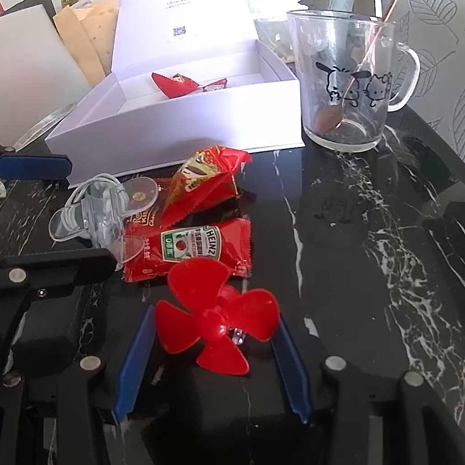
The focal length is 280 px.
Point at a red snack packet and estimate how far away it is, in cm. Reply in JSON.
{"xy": [203, 180], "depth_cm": 15.1}
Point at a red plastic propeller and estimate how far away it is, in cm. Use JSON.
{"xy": [196, 281], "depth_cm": 11.0}
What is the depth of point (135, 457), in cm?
9.4
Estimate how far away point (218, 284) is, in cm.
11.0
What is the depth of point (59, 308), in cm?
15.8
